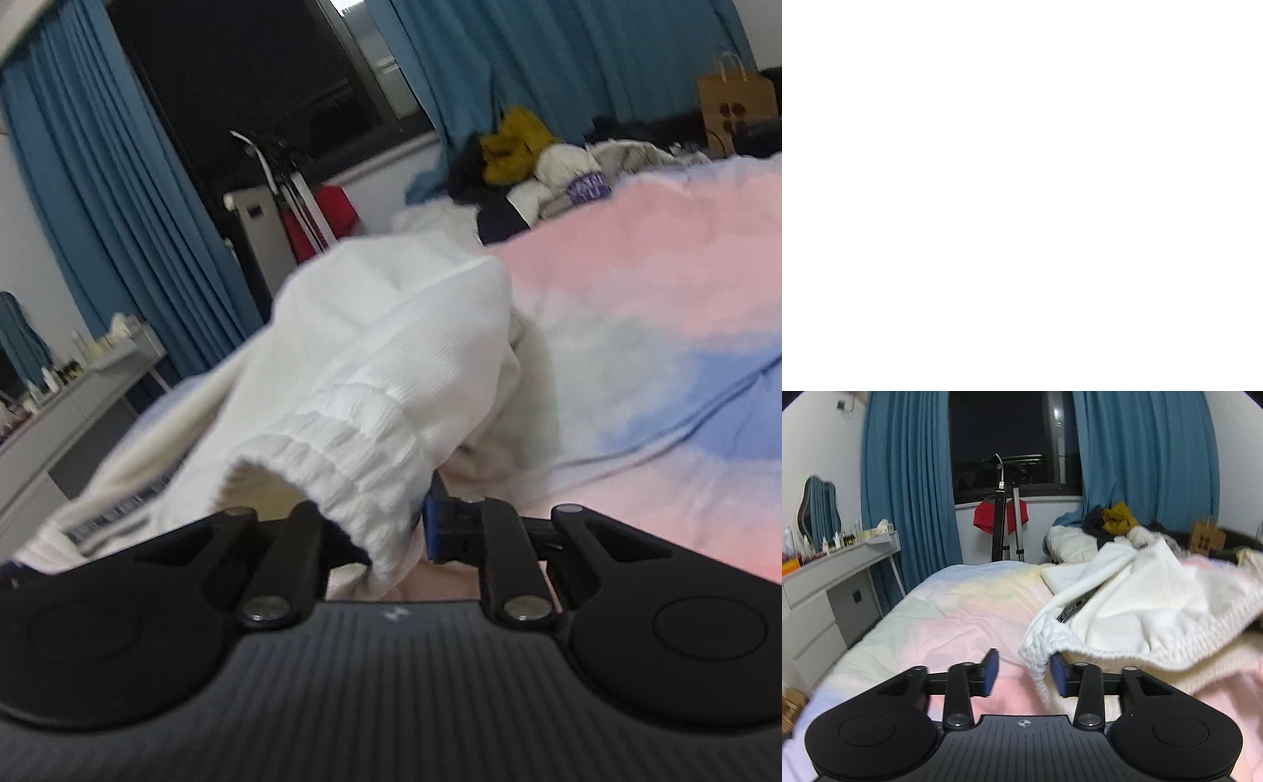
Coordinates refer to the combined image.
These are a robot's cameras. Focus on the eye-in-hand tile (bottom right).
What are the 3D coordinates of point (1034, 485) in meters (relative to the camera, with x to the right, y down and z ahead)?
(0.085, -0.878, 1.545)

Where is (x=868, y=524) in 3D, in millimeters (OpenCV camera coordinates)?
(-1322, -653, 1503)

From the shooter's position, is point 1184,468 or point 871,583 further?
point 871,583

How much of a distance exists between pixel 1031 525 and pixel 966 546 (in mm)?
526

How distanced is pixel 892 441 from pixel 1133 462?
6.162ft

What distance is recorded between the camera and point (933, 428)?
119.7 centimetres

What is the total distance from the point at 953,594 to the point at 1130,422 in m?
1.802

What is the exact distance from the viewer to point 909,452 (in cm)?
126.1

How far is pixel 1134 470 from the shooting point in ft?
4.398

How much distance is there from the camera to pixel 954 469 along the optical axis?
1.494m

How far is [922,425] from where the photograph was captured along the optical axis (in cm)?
116.8

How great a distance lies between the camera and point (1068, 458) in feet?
4.869

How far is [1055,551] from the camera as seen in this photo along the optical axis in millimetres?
1187

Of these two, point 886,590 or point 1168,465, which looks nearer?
point 1168,465

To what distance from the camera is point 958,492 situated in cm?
156.0

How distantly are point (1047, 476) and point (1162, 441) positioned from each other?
1025mm

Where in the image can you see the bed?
[950,607]
